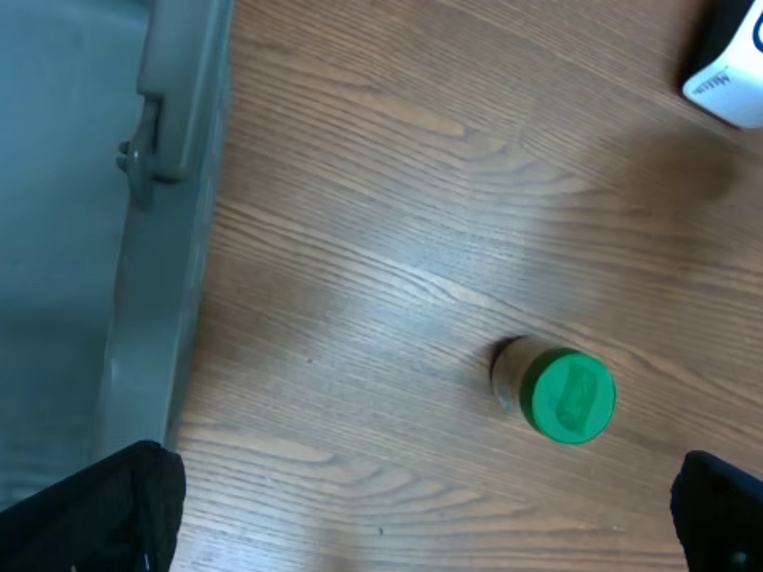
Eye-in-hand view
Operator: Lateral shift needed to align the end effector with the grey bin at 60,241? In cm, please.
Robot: 25.4 to the left
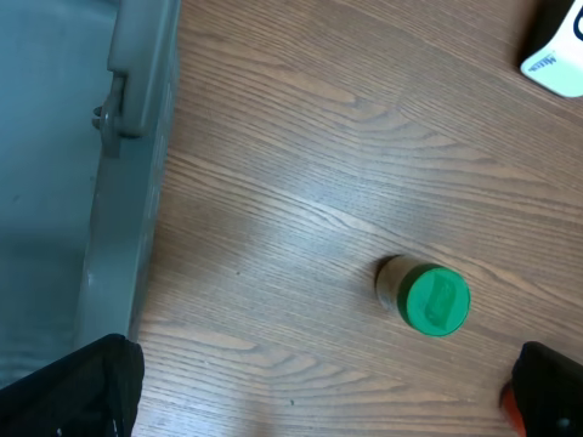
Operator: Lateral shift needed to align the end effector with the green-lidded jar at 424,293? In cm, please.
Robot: 9.1 to the right
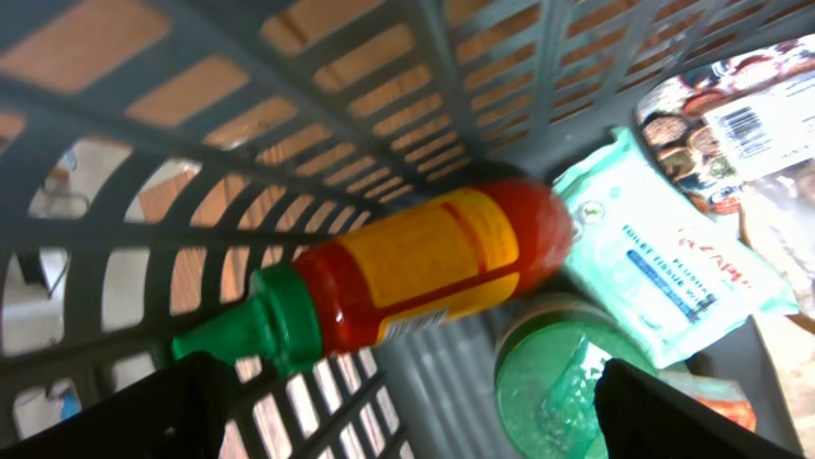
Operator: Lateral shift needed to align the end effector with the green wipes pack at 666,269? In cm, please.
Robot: 13.3 to the right
